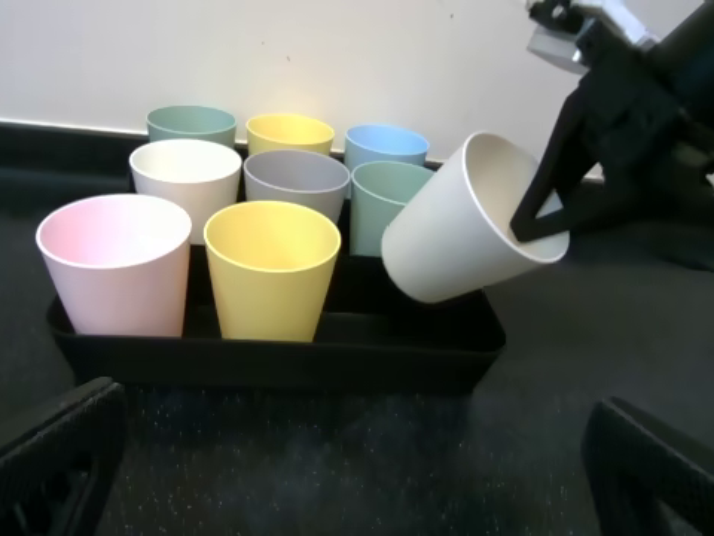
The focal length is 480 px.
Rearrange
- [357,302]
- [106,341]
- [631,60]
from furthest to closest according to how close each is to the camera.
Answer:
[357,302]
[106,341]
[631,60]

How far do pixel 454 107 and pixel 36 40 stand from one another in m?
0.426

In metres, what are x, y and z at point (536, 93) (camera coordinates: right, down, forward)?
(0.190, -0.186, 0.520)

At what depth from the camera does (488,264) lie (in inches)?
9.69

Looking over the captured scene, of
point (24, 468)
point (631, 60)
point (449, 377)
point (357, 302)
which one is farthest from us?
point (357, 302)

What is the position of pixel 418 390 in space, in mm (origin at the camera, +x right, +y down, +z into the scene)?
(39, 79, 311)

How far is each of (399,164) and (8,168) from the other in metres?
0.411

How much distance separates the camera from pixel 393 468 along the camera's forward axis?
0.266m

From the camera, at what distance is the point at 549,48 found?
253mm

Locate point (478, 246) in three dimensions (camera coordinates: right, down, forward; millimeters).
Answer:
(59, -11, 240)

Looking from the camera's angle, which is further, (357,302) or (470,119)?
(470,119)

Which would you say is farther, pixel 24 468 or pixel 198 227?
pixel 198 227

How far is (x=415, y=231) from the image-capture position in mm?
269

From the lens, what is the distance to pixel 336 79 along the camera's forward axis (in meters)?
0.498

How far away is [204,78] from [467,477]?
43.7 cm

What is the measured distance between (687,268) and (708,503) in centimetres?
56.3

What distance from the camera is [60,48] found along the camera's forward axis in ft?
1.498

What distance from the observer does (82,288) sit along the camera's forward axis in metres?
0.234

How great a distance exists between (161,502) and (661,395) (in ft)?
1.121

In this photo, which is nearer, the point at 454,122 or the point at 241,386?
the point at 241,386

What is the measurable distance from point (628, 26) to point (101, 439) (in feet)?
0.881

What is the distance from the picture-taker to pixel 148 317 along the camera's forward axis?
0.258 m

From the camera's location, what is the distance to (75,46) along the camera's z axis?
1.502 feet
